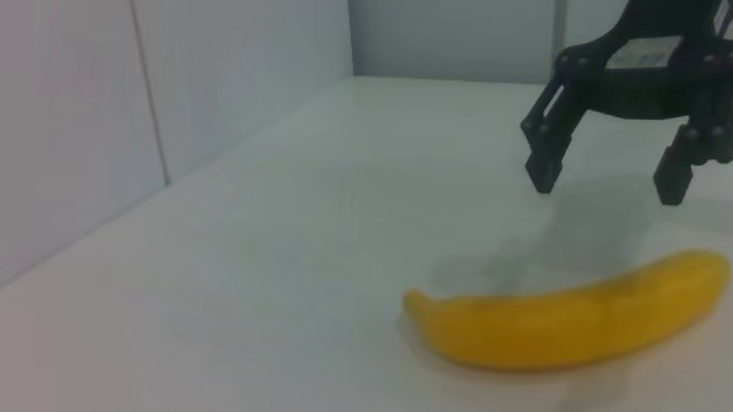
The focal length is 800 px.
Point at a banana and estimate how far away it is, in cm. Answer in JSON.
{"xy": [571, 319], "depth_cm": 39.3}
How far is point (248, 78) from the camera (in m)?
0.73
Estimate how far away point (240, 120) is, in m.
0.73
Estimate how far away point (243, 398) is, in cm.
39.6
